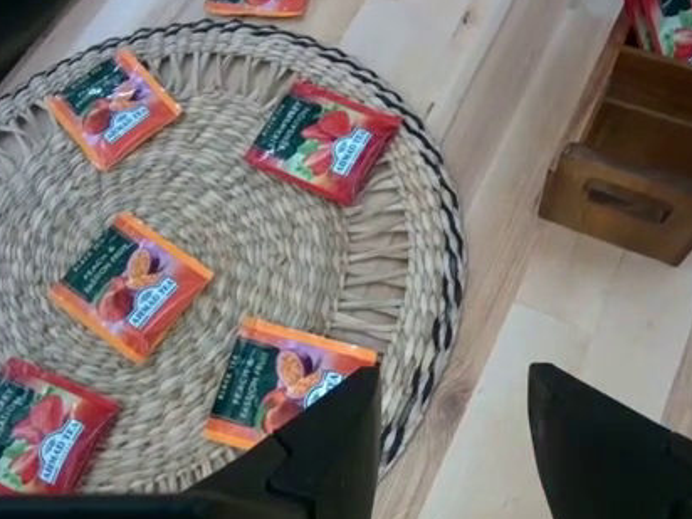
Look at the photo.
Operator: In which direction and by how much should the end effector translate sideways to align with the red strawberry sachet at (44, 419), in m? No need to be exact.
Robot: 0.20 m left
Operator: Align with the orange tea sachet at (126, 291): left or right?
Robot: left
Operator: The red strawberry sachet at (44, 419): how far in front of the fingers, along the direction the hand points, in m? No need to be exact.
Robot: about 0.15 m
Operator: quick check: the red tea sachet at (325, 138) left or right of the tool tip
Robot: left
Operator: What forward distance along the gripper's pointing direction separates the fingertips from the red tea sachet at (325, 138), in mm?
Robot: about 238 mm
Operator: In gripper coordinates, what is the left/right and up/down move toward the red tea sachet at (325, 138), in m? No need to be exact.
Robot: 0.06 m left and 0.03 m up
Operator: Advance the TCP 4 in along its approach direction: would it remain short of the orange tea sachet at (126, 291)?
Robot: yep
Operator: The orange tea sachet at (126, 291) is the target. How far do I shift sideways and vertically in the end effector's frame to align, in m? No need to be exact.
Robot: 0.17 m left and 0.04 m down
